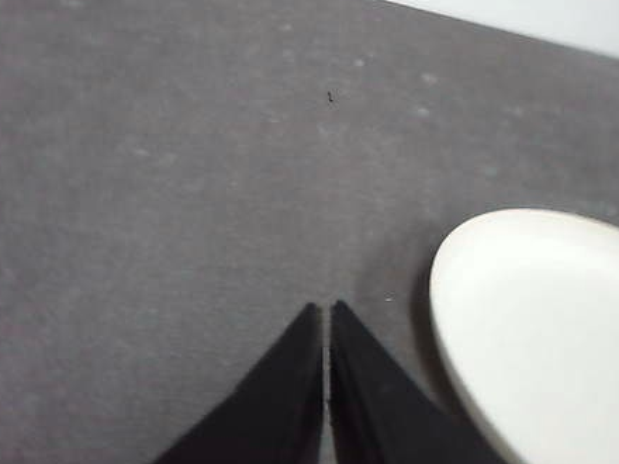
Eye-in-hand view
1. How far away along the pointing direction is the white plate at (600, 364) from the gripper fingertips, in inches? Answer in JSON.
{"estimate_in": 6.1}
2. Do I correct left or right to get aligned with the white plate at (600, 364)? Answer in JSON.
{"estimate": "right"}
